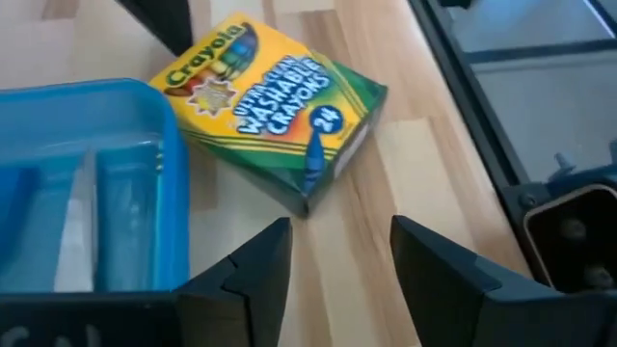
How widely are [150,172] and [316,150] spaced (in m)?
0.080

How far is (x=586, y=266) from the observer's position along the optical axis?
4.69 inches

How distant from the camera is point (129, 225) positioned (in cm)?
13.8

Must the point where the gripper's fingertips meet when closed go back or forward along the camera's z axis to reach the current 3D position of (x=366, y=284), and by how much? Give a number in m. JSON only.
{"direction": "forward", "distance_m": 0.022}

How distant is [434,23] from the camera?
0.654 ft

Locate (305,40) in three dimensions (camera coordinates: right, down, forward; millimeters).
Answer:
(-4, -84, 192)

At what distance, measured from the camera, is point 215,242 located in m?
0.135

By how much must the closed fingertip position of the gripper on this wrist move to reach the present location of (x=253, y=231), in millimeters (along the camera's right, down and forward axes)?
(-36, 5, 29)

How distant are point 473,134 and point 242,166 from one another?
4.66 inches

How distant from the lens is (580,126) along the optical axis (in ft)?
3.116

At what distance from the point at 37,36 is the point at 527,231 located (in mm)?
291

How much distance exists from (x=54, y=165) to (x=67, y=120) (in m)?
0.025

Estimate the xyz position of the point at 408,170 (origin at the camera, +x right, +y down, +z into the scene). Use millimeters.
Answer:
(48, -3, 154)

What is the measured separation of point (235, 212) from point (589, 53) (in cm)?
156.9

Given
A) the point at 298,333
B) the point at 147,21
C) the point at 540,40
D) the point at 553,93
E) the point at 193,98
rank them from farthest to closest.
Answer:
the point at 540,40 → the point at 553,93 → the point at 147,21 → the point at 193,98 → the point at 298,333

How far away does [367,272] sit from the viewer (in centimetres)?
13.3

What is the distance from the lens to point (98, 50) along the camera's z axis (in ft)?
0.609

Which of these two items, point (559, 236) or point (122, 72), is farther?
point (122, 72)

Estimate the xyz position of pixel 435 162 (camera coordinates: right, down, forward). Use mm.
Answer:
(62, -7, 156)

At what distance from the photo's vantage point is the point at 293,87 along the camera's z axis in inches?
5.86

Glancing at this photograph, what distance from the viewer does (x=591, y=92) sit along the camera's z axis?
104.2cm

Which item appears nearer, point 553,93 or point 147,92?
point 147,92

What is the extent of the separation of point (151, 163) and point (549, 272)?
183 millimetres

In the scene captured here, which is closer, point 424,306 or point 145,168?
point 424,306

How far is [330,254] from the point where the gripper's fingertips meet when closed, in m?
0.031

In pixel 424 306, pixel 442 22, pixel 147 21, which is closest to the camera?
pixel 424 306

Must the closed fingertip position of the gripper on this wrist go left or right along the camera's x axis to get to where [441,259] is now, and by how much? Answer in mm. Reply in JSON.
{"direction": "right", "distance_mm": 20}
